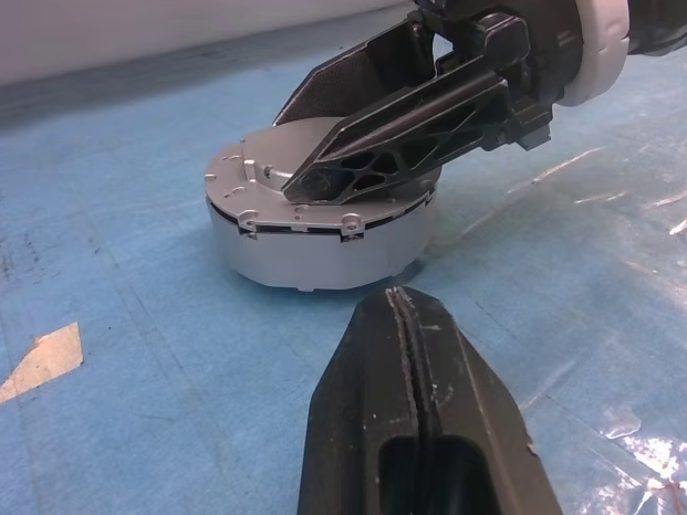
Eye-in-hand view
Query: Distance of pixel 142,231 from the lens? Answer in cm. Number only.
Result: 21.4
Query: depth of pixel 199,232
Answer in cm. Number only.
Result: 20.8
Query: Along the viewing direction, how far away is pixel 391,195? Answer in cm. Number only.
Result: 14.8
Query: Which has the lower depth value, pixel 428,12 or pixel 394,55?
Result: pixel 428,12
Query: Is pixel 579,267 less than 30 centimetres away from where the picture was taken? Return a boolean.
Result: true
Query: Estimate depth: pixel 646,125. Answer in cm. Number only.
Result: 28.5
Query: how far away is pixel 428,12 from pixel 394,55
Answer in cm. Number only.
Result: 3.0
